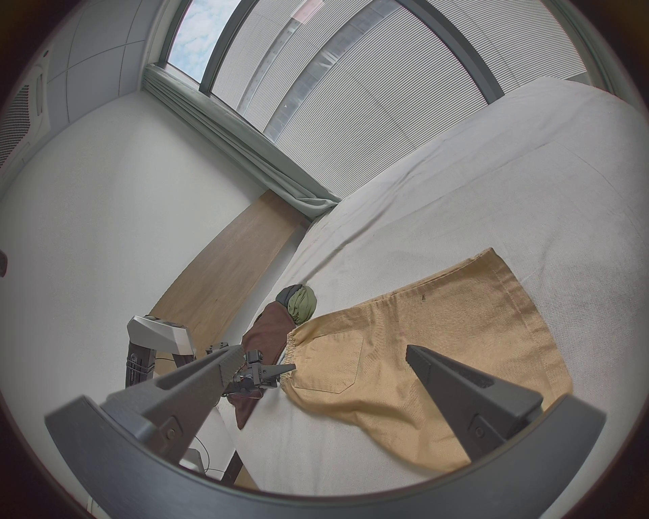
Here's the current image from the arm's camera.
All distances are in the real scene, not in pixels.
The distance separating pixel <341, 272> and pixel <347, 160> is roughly ninety-one centimetres.
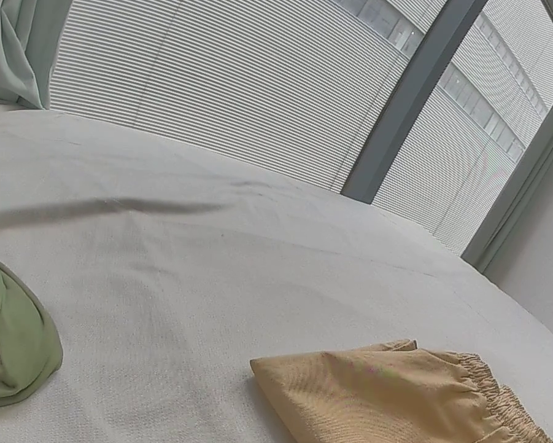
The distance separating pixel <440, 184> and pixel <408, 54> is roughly sixty-nine centimetres.
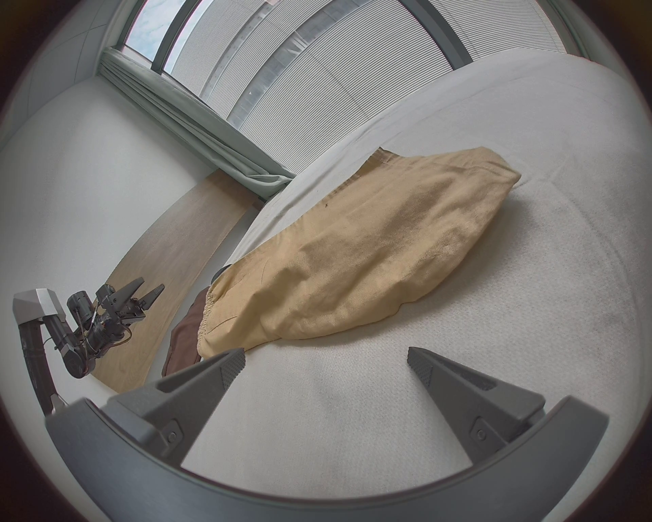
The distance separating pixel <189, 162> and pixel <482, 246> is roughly one hundred fifty-six centimetres.
